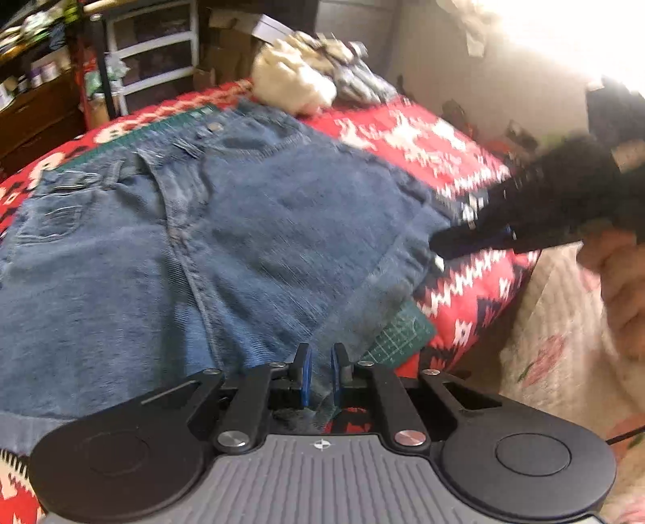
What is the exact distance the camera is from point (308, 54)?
1.333 ft

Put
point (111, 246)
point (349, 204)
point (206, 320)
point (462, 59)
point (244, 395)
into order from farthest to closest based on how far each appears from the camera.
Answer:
point (462, 59) > point (349, 204) > point (111, 246) > point (206, 320) > point (244, 395)

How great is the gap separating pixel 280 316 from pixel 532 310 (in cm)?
26.0

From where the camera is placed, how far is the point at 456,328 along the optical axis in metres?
0.234

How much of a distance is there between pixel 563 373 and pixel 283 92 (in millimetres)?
465

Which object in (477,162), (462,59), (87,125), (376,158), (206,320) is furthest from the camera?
(462,59)

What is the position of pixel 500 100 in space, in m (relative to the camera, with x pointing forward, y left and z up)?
(1.061, -0.852, 0.865)

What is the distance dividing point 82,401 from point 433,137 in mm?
547

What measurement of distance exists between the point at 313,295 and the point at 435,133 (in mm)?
383

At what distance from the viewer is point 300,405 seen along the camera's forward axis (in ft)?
0.317

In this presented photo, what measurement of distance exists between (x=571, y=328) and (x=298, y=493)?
277mm

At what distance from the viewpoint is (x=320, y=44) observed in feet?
1.317

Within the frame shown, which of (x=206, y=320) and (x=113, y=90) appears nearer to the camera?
(x=206, y=320)

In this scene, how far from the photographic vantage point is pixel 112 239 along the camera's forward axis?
221mm

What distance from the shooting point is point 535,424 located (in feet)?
0.183

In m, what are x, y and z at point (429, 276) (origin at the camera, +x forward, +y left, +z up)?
(0.261, -0.097, 0.004)

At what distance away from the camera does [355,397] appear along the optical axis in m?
0.099

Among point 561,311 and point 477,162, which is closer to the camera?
point 561,311

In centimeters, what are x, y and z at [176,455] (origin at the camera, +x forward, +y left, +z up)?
(5.0, 3.1, -3.7)

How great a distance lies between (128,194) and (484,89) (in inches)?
61.01

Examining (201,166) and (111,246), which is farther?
(201,166)

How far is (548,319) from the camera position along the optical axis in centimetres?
23.4

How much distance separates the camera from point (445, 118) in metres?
1.264
